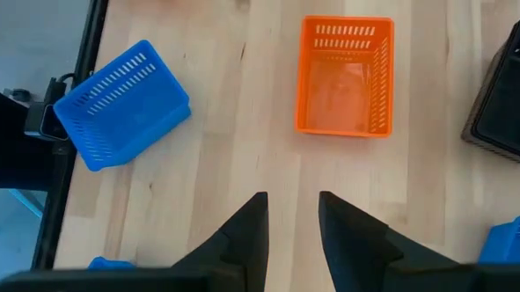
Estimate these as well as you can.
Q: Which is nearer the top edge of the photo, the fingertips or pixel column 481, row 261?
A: the fingertips
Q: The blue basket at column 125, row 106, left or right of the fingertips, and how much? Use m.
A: left 0.226 metres
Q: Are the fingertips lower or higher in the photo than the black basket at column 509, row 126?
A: lower
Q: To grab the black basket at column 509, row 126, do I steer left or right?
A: right
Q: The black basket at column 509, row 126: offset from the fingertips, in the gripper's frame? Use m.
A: right 0.290 metres, down 0.031 metres and forward 0.251 metres
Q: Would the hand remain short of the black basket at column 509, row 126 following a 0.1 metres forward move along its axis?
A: yes
